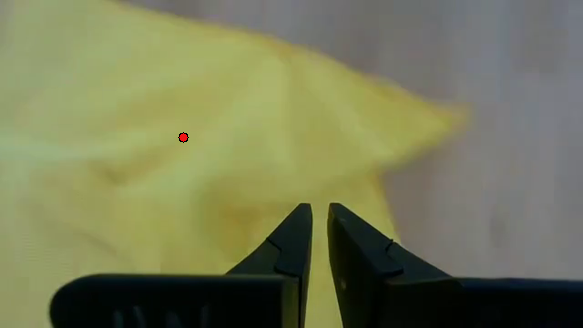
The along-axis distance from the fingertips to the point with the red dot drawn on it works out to 11.4cm.
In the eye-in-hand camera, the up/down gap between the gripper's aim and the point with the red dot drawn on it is 0.2cm up.
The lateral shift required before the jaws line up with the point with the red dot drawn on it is 9.2cm to the left.
